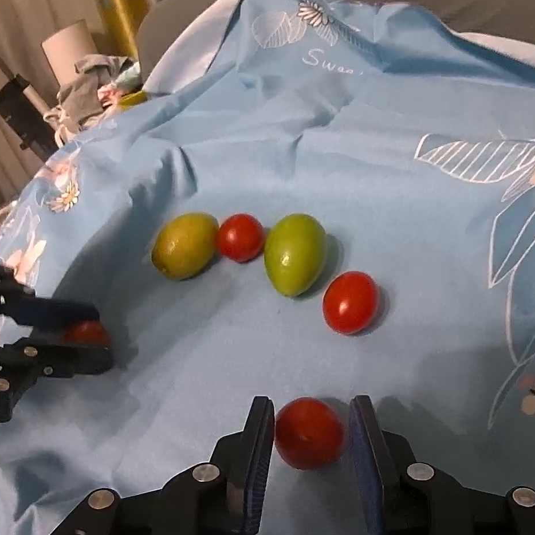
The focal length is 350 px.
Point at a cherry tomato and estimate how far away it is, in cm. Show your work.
Position in the image: (242, 237)
Endpoints: (236, 262), (245, 213)
Apparent span = √((245 − 236)² + (262 − 213)²) = 50 px
Physical span ≈ 2.9 cm
Depth = focal length × physical span / apparent span = 350 × 2.9 / 50 = 20.3 cm
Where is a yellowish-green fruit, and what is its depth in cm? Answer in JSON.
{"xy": [185, 246], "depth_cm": 19.0}
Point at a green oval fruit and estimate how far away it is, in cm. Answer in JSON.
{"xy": [294, 254], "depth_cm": 16.9}
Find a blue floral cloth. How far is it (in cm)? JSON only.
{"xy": [428, 198], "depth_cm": 20.6}
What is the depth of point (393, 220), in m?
0.20
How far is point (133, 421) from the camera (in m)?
0.15
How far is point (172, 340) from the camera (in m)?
0.18
